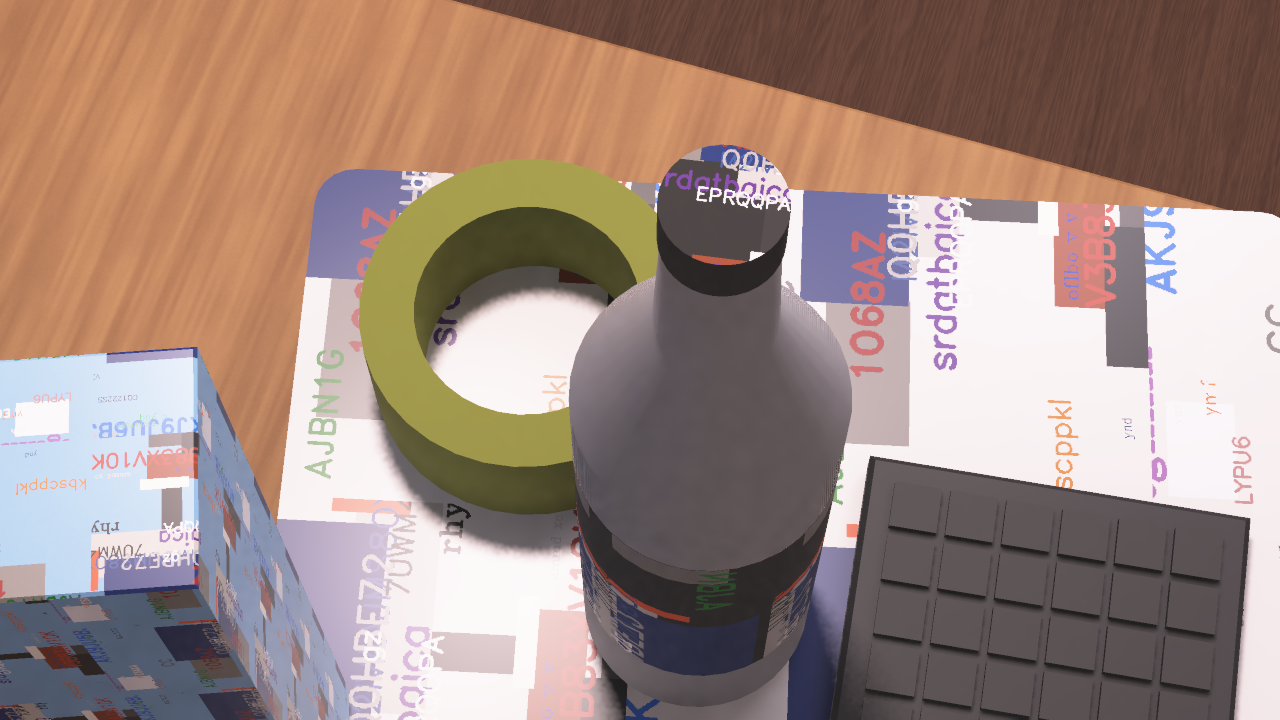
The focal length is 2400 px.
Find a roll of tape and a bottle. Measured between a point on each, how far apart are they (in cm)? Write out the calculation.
Roll of tape: pixel (460, 254), depth: about 83.1 cm
Bottle: pixel (707, 443), depth: about 60.5 cm
Difference in the image plane: about 9.8 cm
Depth difference = 83.1 - 60.5 = 22.6 cm
Total distance = sqrt(difference in the image plane^2 + depth difference^2) = sqrt(9.8^2 + 22.6^2) = 24.6 cm
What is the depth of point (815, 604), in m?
0.81
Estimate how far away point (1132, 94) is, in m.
1.96
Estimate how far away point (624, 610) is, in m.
0.72
